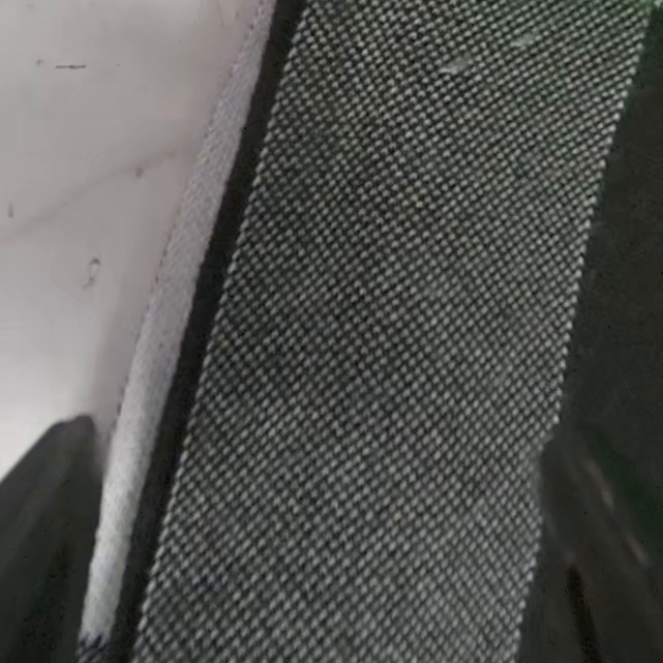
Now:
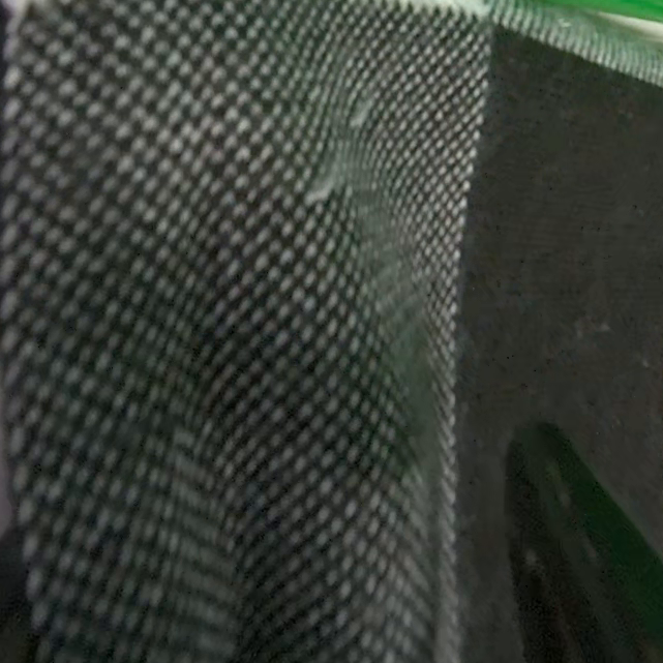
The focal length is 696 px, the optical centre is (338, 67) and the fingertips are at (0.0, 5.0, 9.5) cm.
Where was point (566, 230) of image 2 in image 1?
out of view
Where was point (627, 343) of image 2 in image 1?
out of view
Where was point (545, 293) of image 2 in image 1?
out of view
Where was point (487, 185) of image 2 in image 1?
[634, 121]
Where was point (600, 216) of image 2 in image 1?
out of view
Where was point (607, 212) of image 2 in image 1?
out of view
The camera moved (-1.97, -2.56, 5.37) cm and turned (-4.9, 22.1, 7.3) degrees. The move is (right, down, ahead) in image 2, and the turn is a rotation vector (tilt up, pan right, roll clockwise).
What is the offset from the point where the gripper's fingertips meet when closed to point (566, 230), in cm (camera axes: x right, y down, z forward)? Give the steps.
In image 1: out of view, so can't triangulate
Estimated depth ≈ 13.5 cm
Right of the camera ≈ 4.4 cm
Down from the camera ≈ 3.0 cm
From the fingertips = (right, down, depth) - fingertips = (4.4, 3.0, 13.5) - (0.0, 5.0, 9.5) = (4.4, -2.0, 4.0) cm
Is that point where the fingertips would close? no
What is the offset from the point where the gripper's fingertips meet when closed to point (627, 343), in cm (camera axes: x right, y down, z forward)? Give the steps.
In image 1: out of view, so can't triangulate
Estimated depth ≈ 14.8 cm
Right of the camera ≈ 6.2 cm
Down from the camera ≈ 5.5 cm
From the fingertips = (right, down, depth) - fingertips = (6.2, 5.5, 14.8) - (0.0, 5.0, 9.5) = (6.2, 0.5, 5.3) cm
Is that point where the fingertips would close? no
